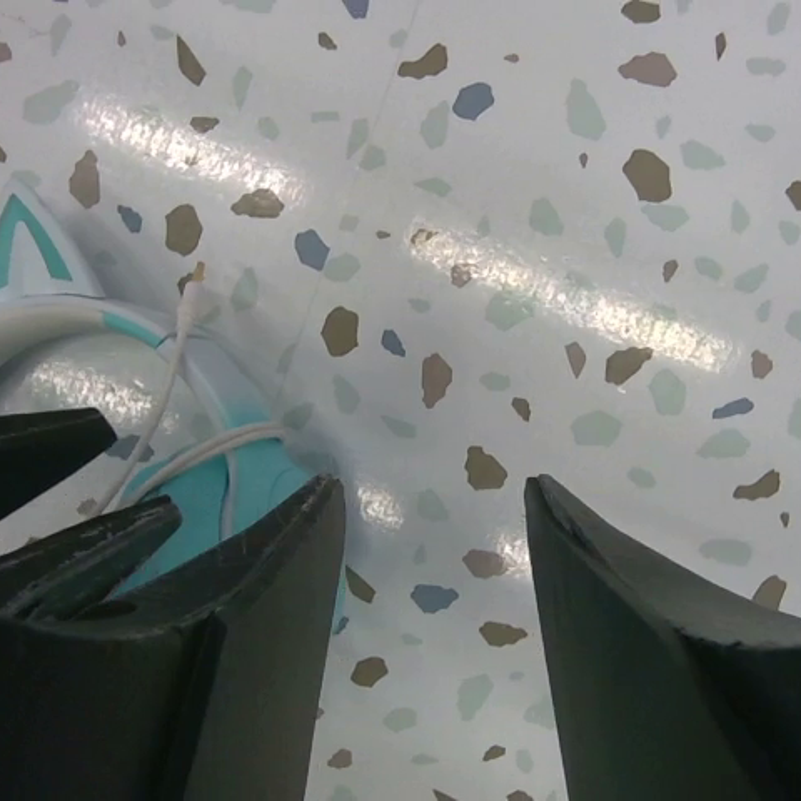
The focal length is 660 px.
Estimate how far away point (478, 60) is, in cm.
24.0
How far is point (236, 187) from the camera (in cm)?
24.7
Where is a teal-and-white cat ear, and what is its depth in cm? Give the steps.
Position in the image: (30, 257)
Opposite edges: (29, 189), (39, 294)
Apparent size = sqrt((39 - 29)^2 + (294 - 189)^2) = 105 px
Physical size ≈ 3.5 cm
Depth = focal length * physical size / apparent size = 660 * 3.5 / 105 = 22.0 cm
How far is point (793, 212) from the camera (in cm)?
24.7
